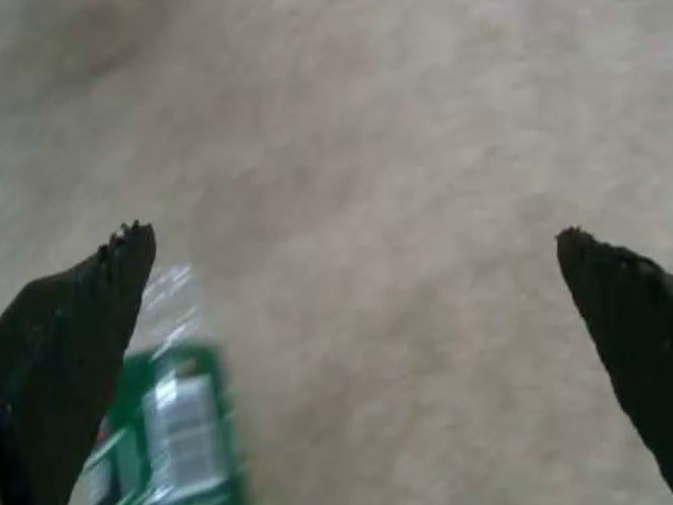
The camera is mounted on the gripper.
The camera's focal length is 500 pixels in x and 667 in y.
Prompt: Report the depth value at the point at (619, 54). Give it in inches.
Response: 16.8 in.

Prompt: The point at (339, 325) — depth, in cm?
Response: 27.1 cm.

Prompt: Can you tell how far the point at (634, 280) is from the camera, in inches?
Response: 4.0 in.

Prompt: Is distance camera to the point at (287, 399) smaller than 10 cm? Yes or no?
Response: No.

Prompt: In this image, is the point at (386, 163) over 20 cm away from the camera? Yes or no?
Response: Yes.

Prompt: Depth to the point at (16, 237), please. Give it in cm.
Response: 26.5 cm.

